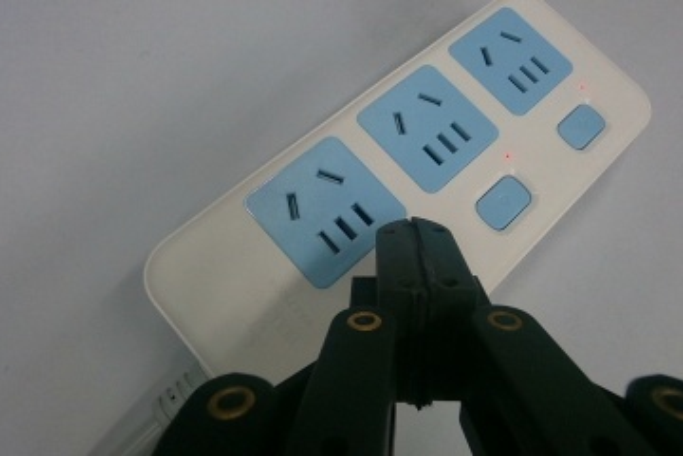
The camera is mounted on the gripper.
Is the blue switch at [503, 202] narrow enough to grasp if the fingers open to 3 cm? Reply YES or NO.
Answer:
YES
In camera terms, the target is the power strip at [471, 147]: what left/right, up/down and forward/back move should the blue switch at [503, 202] make to get there? Use cm.
Answer:
left: 0.9; up: 1.7; forward: 0.4
